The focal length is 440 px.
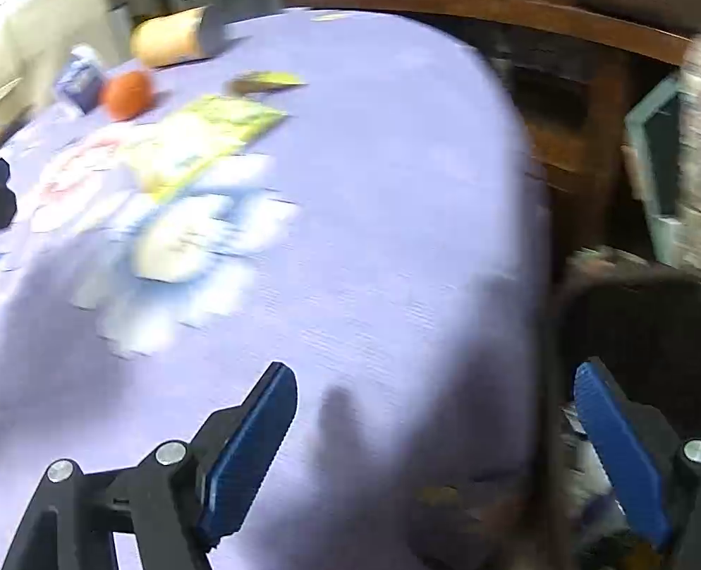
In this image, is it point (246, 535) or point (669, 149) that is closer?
point (246, 535)

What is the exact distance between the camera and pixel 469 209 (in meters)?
0.18

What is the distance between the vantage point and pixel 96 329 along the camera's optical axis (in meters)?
0.19

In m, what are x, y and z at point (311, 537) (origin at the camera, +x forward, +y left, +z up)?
(0.114, 0.015, -0.075)

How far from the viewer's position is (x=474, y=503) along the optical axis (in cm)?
12.3

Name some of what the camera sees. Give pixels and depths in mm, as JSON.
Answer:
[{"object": "bin", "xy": [661, 338], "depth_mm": 352}]

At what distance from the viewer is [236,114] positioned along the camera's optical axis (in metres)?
0.28

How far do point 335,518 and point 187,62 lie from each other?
0.53 m

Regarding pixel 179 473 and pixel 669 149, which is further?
pixel 669 149

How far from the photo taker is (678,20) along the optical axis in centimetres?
30.0

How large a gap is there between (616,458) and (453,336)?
3.04 inches

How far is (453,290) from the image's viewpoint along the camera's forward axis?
0.16m

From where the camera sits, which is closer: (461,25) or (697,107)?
(697,107)

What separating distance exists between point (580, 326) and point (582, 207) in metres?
0.33

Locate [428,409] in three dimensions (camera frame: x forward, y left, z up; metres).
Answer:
(0.135, -0.024, -0.041)

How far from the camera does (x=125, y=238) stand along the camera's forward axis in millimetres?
232

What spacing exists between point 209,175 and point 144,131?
14.8cm

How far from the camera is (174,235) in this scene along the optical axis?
0.721 ft
